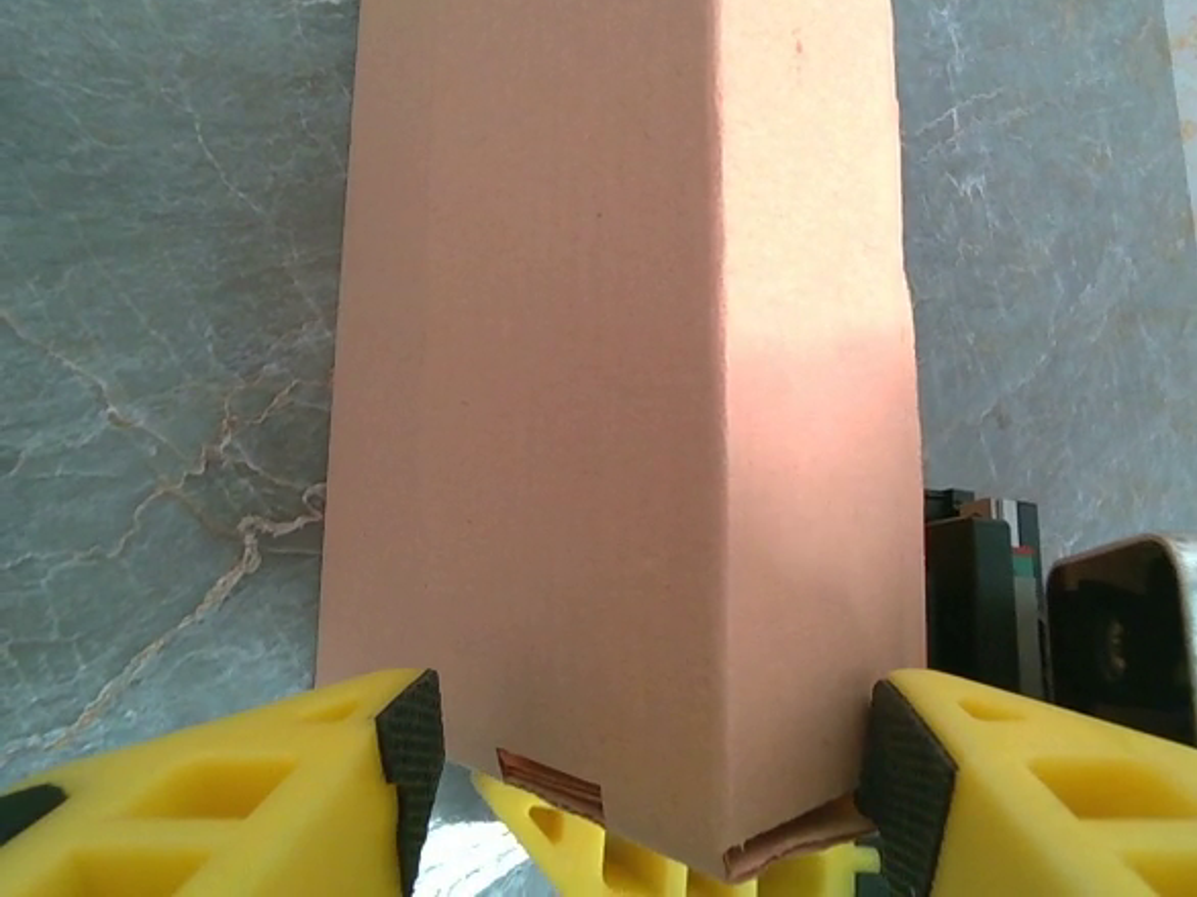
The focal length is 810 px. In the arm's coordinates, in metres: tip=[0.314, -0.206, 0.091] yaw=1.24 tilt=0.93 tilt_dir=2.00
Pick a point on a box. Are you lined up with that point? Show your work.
Box: pixel (624, 487)
Going straight down, the gripper lands at: (653, 706)
Offset right in the picture ≈ -0.009 m
Offset up in the picture ≈ 0.026 m
Picture right, in the arm's axes = (cos(yaw), sin(yaw)) = (cos(1.24), sin(1.24)) = (0.325, 0.946)
Picture up, in the arm's axes = (-sin(yaw), cos(yaw)) = (-0.946, 0.325)
Move = offset right × picture right + offset up × picture up = -0.009 × (0.325, 0.946) + 0.026 × (-0.946, 0.325) = (-0.028, 0.000) m
New position = tip + move = (0.314, -0.206) + (-0.028, 0.000) = (0.286, -0.206) m
Length of the move = √((-0.028)² + 0.000²) = 0.028 m
Lined up (within 0.02 m)? 0.028 ≥ 0.02, so no
